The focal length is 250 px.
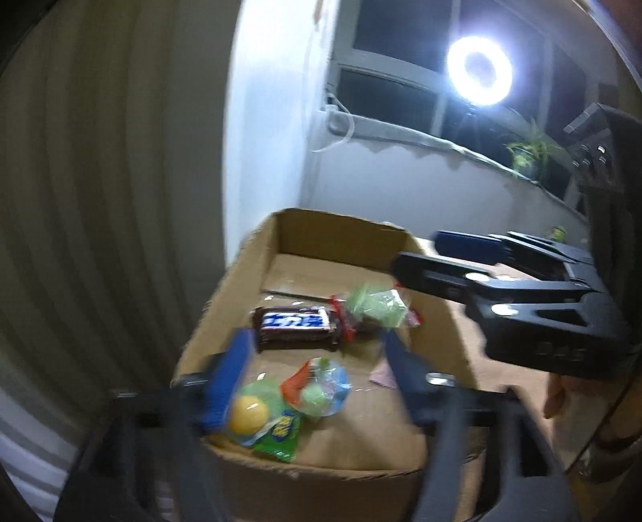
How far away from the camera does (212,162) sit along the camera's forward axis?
0.432ft

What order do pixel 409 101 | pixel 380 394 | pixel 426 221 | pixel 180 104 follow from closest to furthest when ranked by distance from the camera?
pixel 180 104 < pixel 380 394 < pixel 426 221 < pixel 409 101

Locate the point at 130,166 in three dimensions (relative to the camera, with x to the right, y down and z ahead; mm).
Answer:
(-141, -76, 135)

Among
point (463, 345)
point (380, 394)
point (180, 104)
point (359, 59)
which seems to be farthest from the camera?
point (359, 59)

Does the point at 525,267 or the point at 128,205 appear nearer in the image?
the point at 525,267

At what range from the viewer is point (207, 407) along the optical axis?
0.06 meters

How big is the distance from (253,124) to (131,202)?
0.12 metres

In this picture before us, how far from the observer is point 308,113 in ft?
1.78

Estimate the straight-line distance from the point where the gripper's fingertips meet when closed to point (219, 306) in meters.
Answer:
0.07

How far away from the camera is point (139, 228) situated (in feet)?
0.54

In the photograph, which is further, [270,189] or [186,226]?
[270,189]

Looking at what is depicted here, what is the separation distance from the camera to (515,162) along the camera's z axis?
610 mm

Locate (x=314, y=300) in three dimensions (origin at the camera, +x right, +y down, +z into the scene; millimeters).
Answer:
(-3, 34, 251)

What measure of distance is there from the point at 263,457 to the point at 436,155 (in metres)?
0.87

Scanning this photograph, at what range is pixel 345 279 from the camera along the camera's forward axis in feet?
0.94

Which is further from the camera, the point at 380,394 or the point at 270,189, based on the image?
the point at 270,189

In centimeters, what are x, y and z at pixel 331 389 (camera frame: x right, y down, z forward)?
(0.9, 8.0, 14.9)

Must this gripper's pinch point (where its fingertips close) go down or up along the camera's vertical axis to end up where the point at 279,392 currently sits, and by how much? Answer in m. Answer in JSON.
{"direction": "down", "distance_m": 0.052}

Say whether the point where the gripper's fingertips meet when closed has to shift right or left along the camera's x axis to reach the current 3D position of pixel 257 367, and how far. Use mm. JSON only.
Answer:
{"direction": "left", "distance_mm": 46}

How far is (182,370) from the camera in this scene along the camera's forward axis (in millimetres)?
108

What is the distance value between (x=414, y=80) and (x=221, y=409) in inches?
66.04

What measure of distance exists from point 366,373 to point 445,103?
1659mm

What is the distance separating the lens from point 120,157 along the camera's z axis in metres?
0.13

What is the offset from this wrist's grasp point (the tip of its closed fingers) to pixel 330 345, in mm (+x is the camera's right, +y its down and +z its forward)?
(12, 32, 75)

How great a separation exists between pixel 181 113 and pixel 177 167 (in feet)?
0.12

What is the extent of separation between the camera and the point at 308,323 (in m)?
0.20

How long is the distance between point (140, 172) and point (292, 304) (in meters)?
0.18
